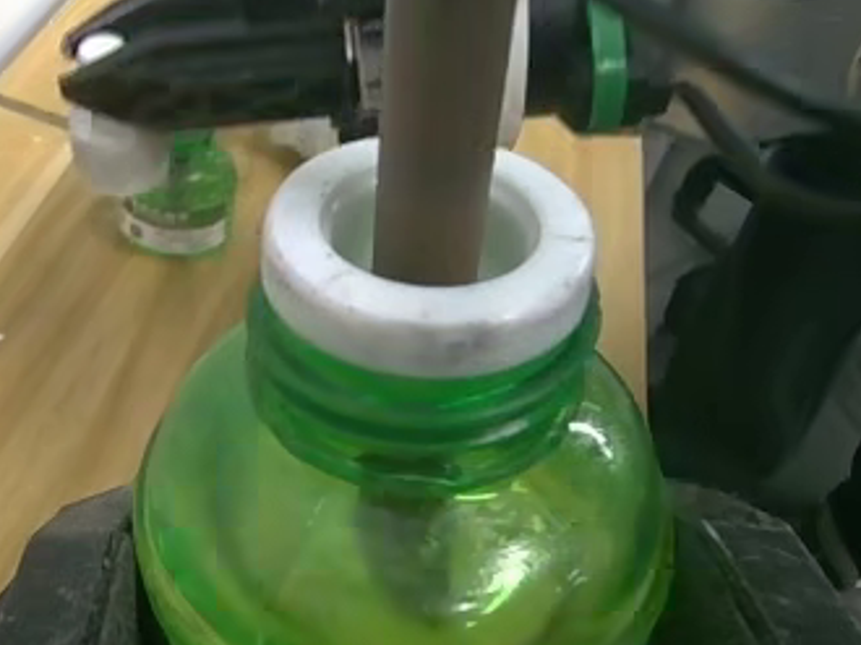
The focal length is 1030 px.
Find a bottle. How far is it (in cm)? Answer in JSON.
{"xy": [400, 523], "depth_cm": 6.9}
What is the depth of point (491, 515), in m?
0.070
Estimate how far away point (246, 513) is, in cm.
7.3
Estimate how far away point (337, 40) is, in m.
0.253
